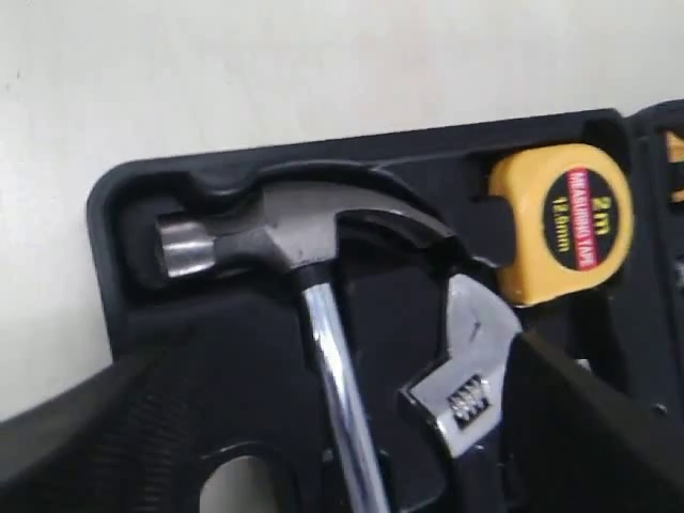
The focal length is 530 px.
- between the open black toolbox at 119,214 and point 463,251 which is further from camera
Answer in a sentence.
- Of the open black toolbox at 119,214 and point 463,251, the more distant from the viewpoint is point 463,251.
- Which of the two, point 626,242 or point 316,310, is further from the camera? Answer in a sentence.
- Measured from the camera, the farther of point 626,242 and point 316,310 is point 626,242.
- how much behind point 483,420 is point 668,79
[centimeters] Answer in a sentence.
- With point 483,420 set to zero depth, point 668,79 sits at 8.3 cm.
